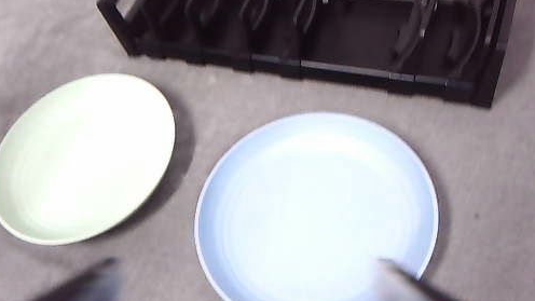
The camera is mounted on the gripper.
If the gripper moves 10 cm in the direction it points, is it still short of the plate located at (320, 193), or not? (yes/no)
yes
Whether the plate located at (320, 193) is to the gripper's right. (yes/no)
yes
